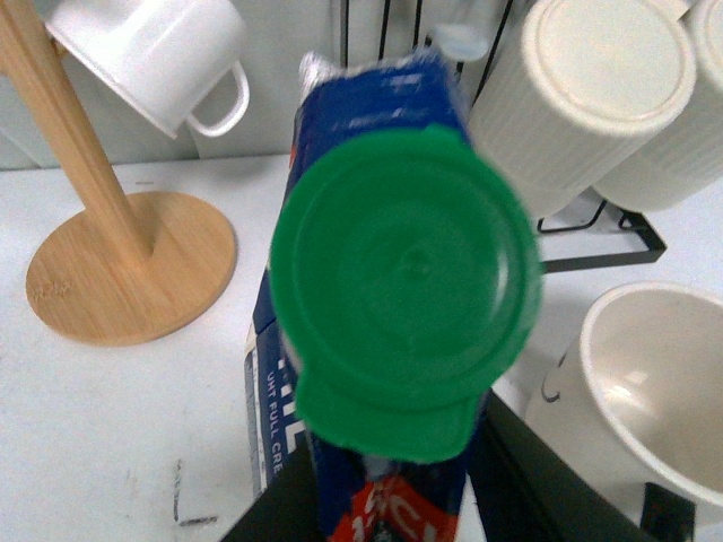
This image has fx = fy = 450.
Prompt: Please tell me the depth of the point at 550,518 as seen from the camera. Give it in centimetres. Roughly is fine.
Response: Approx. 6 cm

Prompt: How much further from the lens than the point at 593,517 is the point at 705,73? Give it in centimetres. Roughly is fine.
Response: Approx. 13 cm

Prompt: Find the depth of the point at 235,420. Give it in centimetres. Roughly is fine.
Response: Approx. 24 cm

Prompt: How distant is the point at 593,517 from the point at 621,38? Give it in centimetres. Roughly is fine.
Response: Approx. 19 cm

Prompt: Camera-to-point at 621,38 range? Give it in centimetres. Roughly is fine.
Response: Approx. 18 cm

